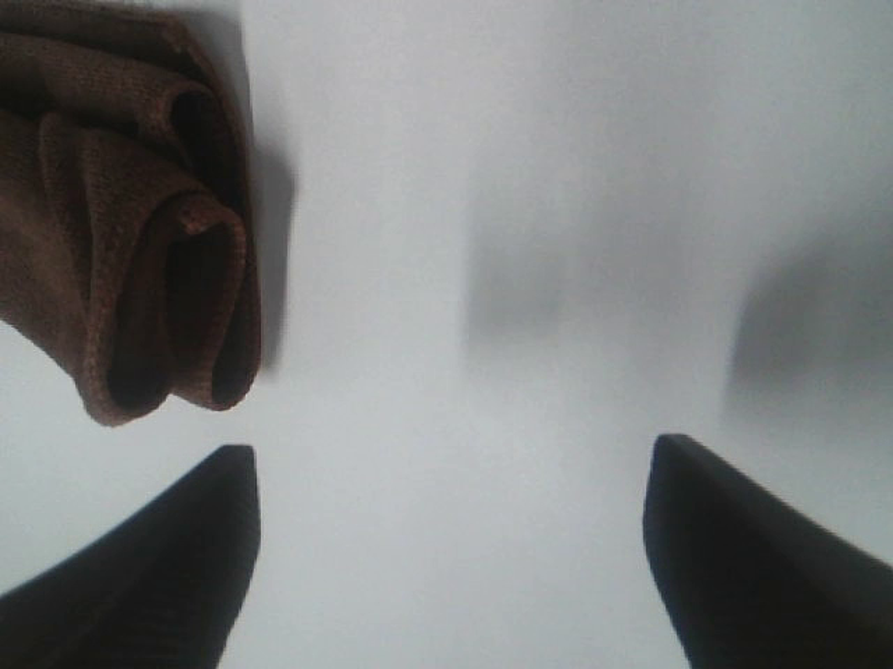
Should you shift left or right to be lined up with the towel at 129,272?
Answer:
left
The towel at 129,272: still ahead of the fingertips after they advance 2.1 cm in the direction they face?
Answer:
yes
